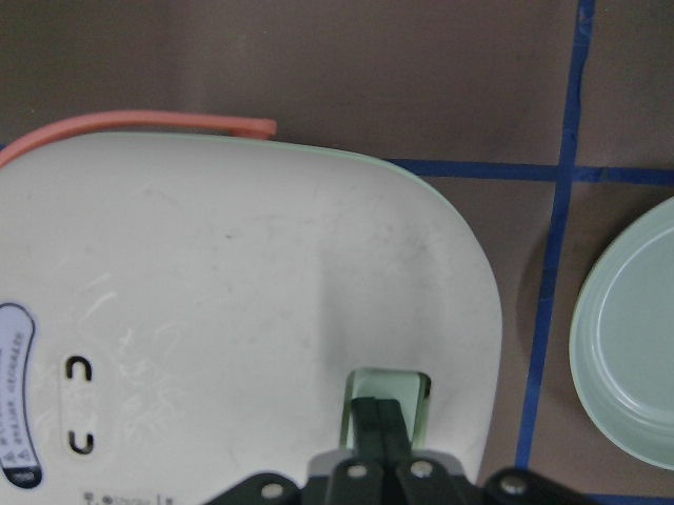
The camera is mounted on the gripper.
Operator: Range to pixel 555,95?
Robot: 30.1 cm
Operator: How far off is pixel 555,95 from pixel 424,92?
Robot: 8.1 cm
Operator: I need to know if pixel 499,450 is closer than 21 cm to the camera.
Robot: no
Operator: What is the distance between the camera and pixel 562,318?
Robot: 33.3 cm
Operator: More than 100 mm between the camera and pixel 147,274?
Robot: yes
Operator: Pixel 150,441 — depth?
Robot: 15.0 cm
